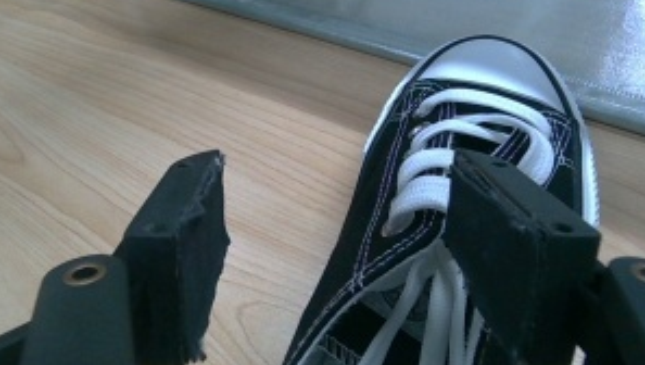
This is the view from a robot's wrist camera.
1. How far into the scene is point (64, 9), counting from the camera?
38.4 centimeters
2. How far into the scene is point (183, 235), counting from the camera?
7.3 centimeters
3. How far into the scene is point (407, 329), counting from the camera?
13.2 centimeters
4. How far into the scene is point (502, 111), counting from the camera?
17.6 centimeters
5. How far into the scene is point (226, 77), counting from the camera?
29.8 centimeters
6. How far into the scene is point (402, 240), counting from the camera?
12.4 centimeters
